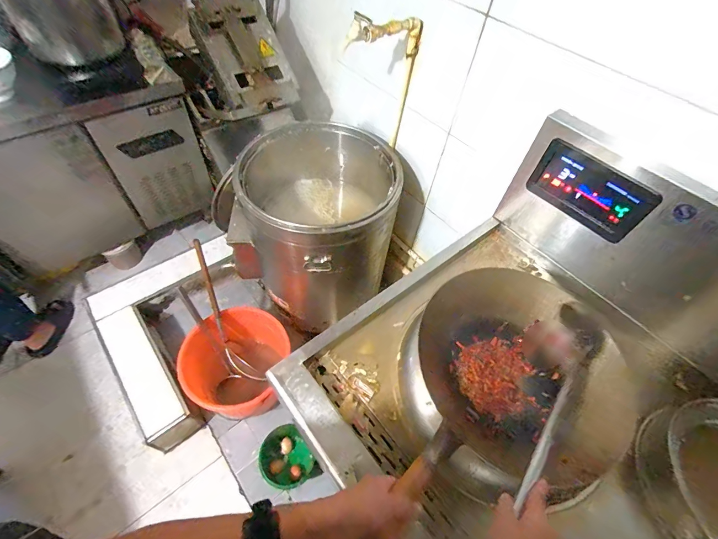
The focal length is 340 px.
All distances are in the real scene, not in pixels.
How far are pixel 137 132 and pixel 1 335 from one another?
1.00 metres

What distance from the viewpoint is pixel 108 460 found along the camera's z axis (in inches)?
50.59

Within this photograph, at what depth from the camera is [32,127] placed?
116.5 cm

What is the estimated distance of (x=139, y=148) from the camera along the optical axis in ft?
4.72

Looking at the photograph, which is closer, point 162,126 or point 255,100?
point 255,100

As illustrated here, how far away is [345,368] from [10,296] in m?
1.78

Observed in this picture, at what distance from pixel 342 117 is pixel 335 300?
34.10 inches

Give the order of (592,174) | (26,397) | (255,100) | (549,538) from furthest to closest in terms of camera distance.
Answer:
(26,397)
(255,100)
(592,174)
(549,538)

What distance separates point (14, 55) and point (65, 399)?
4.578 ft

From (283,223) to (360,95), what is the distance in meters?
0.86

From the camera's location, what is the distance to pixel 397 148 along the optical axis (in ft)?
4.20

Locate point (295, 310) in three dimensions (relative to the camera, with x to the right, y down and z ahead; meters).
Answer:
(-0.281, 0.179, 1.490)

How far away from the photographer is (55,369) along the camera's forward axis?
4.867 feet

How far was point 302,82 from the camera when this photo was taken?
1.65 m

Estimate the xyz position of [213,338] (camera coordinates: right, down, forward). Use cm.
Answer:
(-55.5, 26.5, 128.6)

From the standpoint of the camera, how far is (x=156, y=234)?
6.203 feet

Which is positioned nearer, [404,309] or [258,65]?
[404,309]

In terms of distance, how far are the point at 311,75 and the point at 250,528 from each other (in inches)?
66.93

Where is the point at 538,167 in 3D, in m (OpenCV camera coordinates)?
(0.444, -0.252, 0.833)

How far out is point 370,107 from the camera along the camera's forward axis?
1569mm

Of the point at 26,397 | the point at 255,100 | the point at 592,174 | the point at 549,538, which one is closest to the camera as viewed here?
the point at 549,538

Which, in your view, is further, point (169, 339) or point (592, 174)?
point (169, 339)

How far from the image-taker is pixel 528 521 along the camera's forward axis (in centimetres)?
43.6
